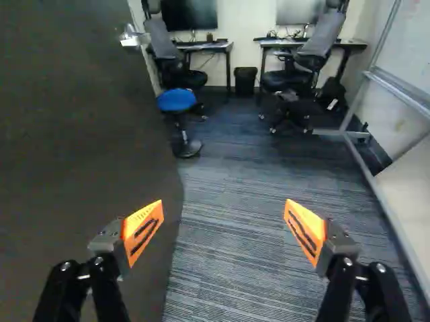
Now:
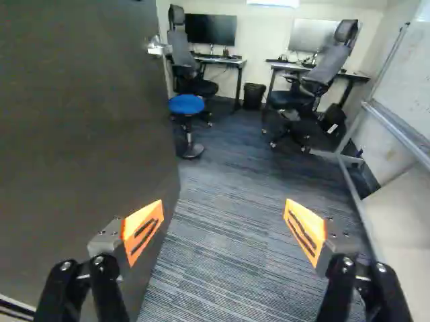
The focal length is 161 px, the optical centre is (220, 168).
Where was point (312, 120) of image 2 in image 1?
[310, 98]
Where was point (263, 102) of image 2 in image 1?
[256, 86]
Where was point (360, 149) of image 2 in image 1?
[365, 123]
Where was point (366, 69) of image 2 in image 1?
[361, 35]
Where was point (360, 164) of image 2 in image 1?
[367, 139]
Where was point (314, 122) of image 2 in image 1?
[312, 100]
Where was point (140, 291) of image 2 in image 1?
[158, 308]
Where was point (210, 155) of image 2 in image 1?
[209, 151]
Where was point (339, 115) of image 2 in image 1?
[338, 89]
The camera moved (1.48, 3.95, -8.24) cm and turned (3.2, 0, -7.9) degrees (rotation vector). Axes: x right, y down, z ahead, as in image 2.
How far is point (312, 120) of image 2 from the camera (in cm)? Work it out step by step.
Same point in image 1: (310, 98)
Lens distortion: small
Without the rotation = (310, 98) rotated by (-3.2, 0, 7.9) degrees = (316, 121)
Shift in x = 316 - 312 = 4 px, too small to triangulate
Estimated depth ≈ 269.4 cm
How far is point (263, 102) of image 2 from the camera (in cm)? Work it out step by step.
Same point in image 1: (256, 86)
Lens distortion: small
Without the rotation = (256, 86) rotated by (-3.2, 0, 7.9) degrees = (265, 103)
Shift in x = 265 - 263 = 2 px, too small to triangulate
Estimated depth ≈ 299.1 cm
